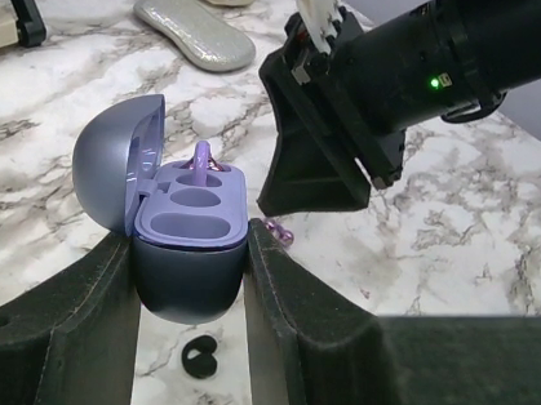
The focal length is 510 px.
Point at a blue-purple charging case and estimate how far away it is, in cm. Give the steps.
Location: (187, 228)
Opposite edges: (109, 107), (233, 302)
Size in the image = √((233 − 109)² + (302 − 107)²) = 231 px
Actual size ≈ 5.7 cm
Depth = focal length × actual size ÷ size in the image = 510 × 5.7 ÷ 231 = 12.6 cm
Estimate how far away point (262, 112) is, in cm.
52.6
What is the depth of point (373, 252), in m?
0.425
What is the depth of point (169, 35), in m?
0.564
